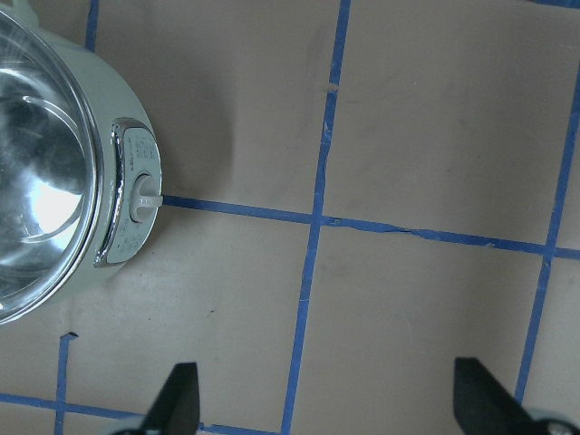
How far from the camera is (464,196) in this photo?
41.5 cm

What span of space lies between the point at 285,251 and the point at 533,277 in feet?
0.826

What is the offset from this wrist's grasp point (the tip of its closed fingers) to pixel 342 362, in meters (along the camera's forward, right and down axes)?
(0.277, 0.038, 0.094)

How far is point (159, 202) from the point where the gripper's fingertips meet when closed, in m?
0.237

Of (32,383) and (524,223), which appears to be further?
(32,383)

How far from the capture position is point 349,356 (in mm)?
436

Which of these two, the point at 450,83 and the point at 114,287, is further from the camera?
the point at 114,287

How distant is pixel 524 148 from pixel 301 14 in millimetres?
252

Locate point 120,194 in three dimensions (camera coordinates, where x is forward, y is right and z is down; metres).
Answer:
(0.306, -0.128, -0.015)

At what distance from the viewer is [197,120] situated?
16.27 inches

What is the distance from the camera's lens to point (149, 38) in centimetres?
40.6

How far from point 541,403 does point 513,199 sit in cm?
21.9

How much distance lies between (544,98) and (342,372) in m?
0.340

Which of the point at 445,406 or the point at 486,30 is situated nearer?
the point at 486,30

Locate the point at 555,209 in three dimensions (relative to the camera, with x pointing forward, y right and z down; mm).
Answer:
(415, 258, -5)

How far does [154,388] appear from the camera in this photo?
44.5 centimetres

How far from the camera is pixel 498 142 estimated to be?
409 millimetres

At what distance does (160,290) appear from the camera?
43.3cm

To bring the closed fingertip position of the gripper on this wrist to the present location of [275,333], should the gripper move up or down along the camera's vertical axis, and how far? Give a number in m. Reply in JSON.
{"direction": "down", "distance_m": 0.063}

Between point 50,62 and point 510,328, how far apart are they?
0.470 metres

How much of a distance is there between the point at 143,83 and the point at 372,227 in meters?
0.267

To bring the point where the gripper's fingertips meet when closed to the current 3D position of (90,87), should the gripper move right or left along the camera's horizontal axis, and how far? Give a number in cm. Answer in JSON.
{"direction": "left", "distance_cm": 15.7}

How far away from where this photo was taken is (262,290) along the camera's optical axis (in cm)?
43.0

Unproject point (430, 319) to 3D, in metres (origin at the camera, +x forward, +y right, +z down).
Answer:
(0.430, 0.139, 0.108)

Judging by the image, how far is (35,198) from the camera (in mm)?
375
